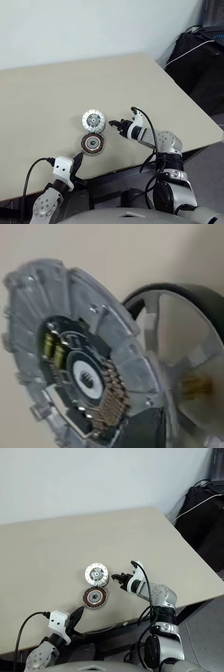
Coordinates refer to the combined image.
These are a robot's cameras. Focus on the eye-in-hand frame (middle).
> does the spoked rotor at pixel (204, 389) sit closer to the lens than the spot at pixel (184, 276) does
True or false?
True
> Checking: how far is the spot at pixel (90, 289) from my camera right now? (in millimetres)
Somewhere near 138mm.
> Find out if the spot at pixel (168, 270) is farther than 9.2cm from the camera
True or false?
True
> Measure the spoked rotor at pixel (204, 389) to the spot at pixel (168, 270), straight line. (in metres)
My estimate is 0.071m.
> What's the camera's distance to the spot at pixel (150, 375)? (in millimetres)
Looks like 134mm.
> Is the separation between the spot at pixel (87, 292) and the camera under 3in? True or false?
False
